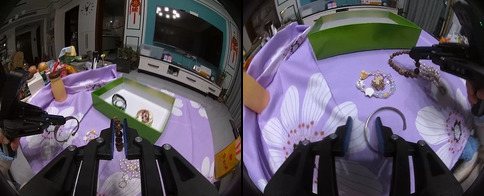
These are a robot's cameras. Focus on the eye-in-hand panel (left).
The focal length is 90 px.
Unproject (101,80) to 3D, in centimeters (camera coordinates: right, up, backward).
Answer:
(-10.2, 10.2, -53.1)

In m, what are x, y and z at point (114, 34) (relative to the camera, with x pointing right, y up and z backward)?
(-0.221, 2.784, -3.373)

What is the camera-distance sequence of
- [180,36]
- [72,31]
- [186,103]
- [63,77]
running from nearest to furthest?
[63,77] → [186,103] → [180,36] → [72,31]

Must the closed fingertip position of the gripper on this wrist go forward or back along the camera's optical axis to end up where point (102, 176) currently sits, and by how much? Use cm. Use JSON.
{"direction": "forward", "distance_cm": 4.0}

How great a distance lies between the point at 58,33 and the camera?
2341 millimetres

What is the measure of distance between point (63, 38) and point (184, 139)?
4.283 m

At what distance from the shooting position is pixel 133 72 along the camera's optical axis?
1.898m

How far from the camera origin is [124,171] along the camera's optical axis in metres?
0.184

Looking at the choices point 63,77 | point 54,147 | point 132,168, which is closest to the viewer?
point 132,168

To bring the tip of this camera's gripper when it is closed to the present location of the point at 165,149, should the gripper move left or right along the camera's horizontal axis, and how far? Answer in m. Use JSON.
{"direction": "right", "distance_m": 0.034}

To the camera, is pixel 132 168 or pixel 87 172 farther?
pixel 132 168

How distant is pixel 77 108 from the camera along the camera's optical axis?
339mm

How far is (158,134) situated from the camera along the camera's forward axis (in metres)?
0.211

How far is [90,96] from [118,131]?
1.106 feet

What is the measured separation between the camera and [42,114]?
0.157 meters

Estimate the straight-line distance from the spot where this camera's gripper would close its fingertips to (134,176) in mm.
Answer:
174

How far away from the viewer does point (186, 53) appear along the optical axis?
1.414 m

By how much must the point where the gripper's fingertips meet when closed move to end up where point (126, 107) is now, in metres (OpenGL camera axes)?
(0.027, -0.003, -0.252)

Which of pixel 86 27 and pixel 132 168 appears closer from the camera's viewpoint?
pixel 132 168

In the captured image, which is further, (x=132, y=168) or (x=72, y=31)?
(x=72, y=31)

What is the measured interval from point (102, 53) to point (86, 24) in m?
1.193

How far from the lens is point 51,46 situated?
256.9 centimetres

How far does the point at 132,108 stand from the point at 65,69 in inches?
16.82

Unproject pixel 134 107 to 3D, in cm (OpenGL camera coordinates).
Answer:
(6.6, -4.0, -38.8)

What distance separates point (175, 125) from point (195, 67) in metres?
1.925

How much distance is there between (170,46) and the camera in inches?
60.01

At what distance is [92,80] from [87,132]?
0.301m
